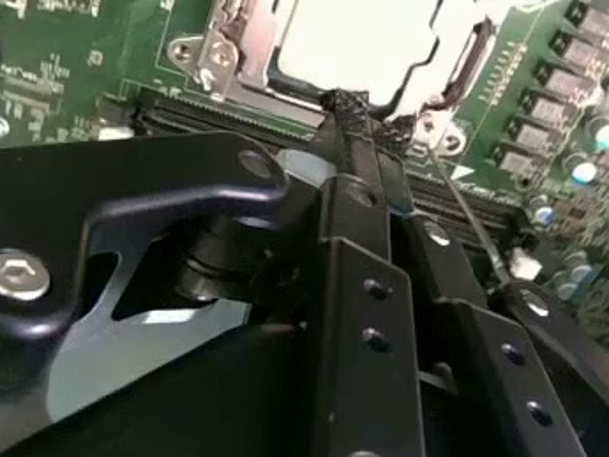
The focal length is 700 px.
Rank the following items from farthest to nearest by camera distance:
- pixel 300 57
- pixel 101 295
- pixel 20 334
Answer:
pixel 300 57, pixel 101 295, pixel 20 334

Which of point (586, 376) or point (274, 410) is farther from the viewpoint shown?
point (586, 376)

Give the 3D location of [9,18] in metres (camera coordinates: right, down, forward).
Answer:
(-0.091, -0.065, 0.212)

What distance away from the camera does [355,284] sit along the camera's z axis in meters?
0.091

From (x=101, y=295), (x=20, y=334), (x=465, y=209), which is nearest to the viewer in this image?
(x=20, y=334)

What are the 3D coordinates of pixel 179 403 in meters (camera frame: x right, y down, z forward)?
(-0.013, 0.018, 0.072)

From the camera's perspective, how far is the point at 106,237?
8.9 cm

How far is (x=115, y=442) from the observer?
0.064m

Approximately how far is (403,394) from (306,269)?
3.1 cm

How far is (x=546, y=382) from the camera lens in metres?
0.092

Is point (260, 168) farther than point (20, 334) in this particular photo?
Yes

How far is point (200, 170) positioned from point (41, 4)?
0.138 m

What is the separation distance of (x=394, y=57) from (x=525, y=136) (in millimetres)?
53

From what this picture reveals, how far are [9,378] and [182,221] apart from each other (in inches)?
1.56

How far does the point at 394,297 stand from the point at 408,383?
1.7 cm

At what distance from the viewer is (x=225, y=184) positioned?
0.340 feet

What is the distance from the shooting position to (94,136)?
235 mm

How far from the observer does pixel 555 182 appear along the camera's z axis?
0.809ft

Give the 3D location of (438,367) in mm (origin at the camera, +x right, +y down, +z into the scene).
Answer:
(19, 19, 98)

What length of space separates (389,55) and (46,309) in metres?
0.162

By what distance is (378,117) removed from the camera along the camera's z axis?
223 millimetres

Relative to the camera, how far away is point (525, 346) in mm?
98
